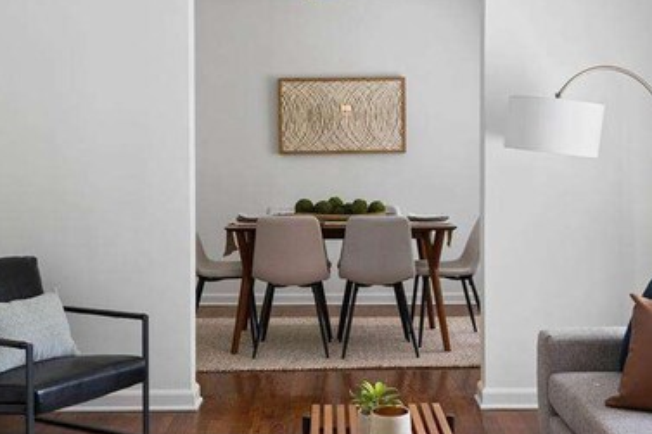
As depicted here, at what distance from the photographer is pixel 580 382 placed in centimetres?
332

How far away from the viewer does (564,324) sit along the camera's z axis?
459cm

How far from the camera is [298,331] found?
661 cm

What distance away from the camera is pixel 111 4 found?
4.46 m

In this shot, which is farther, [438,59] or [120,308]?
[438,59]

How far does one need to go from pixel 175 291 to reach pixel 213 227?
3.02m

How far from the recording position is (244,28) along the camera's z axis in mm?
7476

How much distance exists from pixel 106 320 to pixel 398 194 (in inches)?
135

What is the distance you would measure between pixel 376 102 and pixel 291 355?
2.46m

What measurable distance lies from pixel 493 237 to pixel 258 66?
351 cm

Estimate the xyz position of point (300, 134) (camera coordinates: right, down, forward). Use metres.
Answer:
(-0.21, -0.67, 7.48)

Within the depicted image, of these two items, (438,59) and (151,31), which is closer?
(151,31)

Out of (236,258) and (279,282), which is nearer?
(279,282)

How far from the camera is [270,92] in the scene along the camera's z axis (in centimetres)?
751

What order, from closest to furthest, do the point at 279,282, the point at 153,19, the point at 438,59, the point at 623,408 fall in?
1. the point at 623,408
2. the point at 153,19
3. the point at 279,282
4. the point at 438,59

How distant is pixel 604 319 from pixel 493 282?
1.88ft

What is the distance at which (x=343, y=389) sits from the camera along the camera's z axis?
16.4 feet

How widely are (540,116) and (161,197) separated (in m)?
1.85

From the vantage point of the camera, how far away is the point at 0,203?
4.56 metres

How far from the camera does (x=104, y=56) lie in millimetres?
4479

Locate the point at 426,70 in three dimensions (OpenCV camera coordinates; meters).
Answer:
(0.81, -1.19, 7.43)

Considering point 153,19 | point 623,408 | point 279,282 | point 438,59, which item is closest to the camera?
point 623,408

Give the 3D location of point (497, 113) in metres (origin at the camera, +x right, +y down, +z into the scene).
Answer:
(0.84, -0.51, 4.49)
